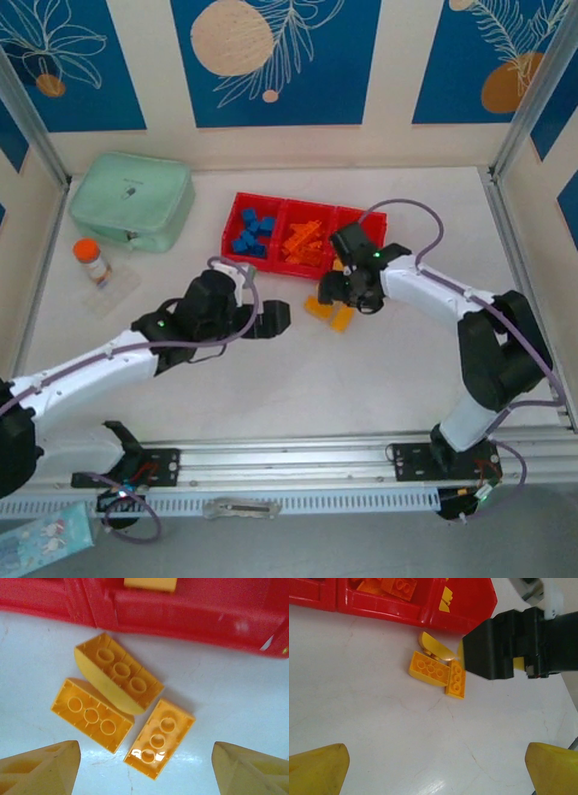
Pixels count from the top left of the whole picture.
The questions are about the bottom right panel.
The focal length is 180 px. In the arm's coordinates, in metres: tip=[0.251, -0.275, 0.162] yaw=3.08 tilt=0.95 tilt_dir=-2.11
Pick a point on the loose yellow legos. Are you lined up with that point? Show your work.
Loose yellow legos: pixel (430, 668)
Where the gripper would land if lowered vertically: (370, 752)
Gap right in the image ≈ 0.068 m
Gap up in the image ≈ 0.117 m
Image right, in the arm's axes = (cos(yaw), sin(yaw)) = (cos(3.08), sin(3.08)) = (-0.998, 0.062)
Image up, in the arm's axes = (-sin(yaw), cos(yaw)) = (-0.062, -0.998)
Move = gap right * image right + gap up * image up = 0.068 * (-0.998, 0.062) + 0.117 * (-0.062, -0.998) = (-0.075, -0.113) m
Goal = tip + move = (0.251, -0.275) + (-0.075, -0.113) = (0.176, -0.388) m
Length of the move = sqrt((-0.075)^2 + (-0.113)^2) = 0.136 m
Lined up (within 0.02 m)? 0.136 >= 0.02, so no
